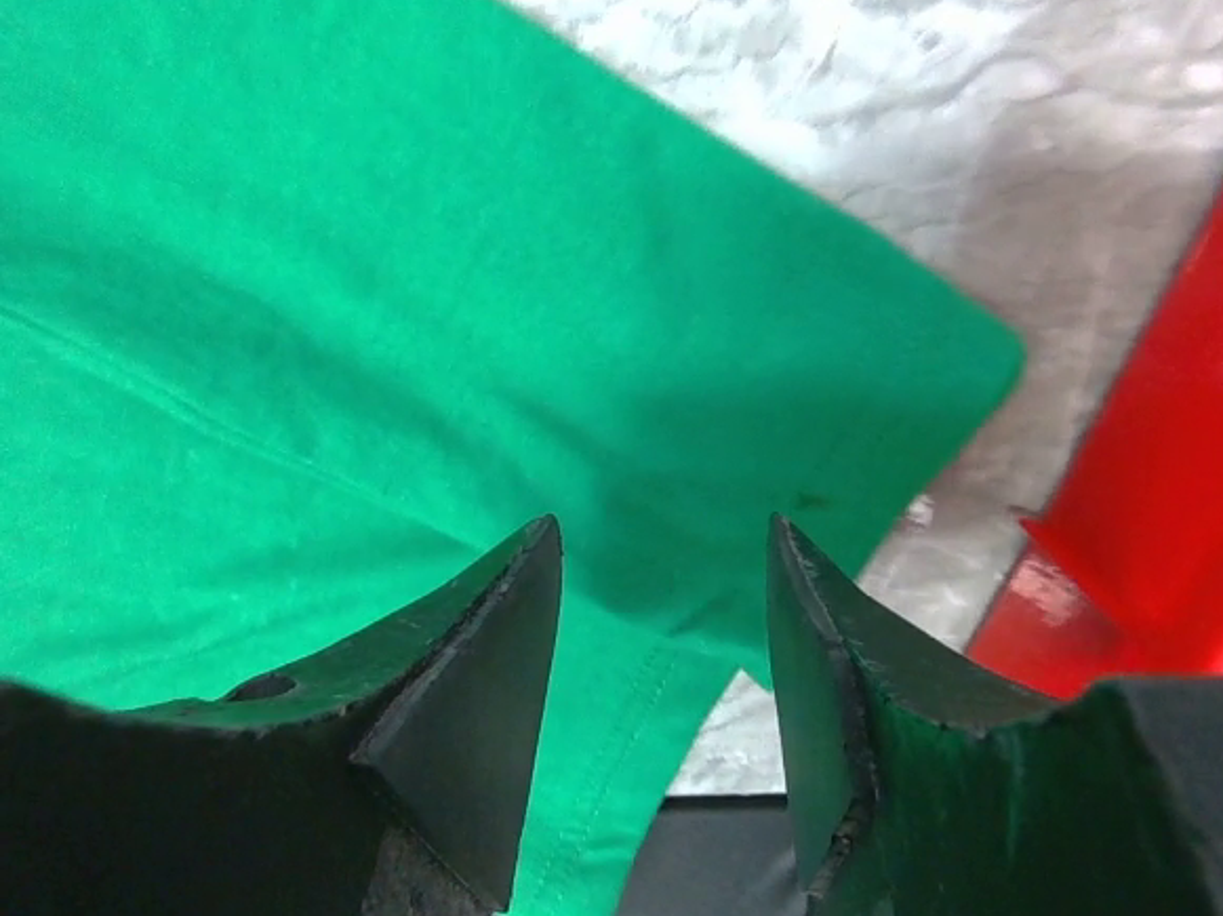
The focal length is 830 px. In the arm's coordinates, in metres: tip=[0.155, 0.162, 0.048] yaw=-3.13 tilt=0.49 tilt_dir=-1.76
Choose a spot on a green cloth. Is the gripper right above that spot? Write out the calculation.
Green cloth: at (371, 285)
Going straight down, the gripper lands at: (651, 456)
Gap right in the picture ≈ -0.055 m
Gap up in the picture ≈ 0.041 m
Picture right, in the arm's axes = (cos(yaw), sin(yaw)) = (cos(-3.13), sin(-3.13)) = (-1.000, -0.012)
Picture up, in the arm's axes = (-sin(yaw), cos(yaw)) = (0.012, -1.000)
Move = gap right × picture right + gap up × picture up = -0.055 × (-1.000, -0.012) + 0.041 × (0.012, -1.000) = (0.055, -0.040) m
Goal = tip + move = (0.155, 0.162) + (0.055, -0.040) = (0.210, 0.122) m
Length of the move = √(0.055² + (-0.040)²) = 0.068 m
Lined up (within 0.02 m)? 0.068 ≥ 0.02, so no
